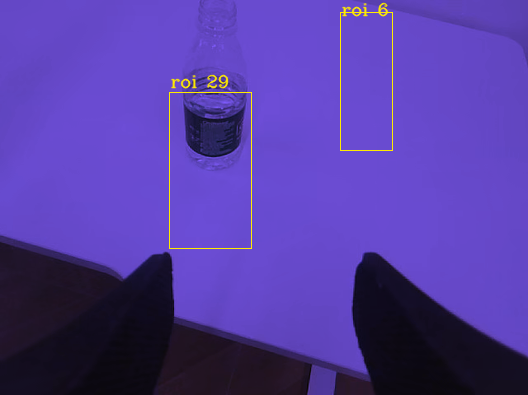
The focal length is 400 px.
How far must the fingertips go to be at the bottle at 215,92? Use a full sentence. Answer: The straight-line distance between the gripper tips and the bottle at 215,92 is 263 mm.
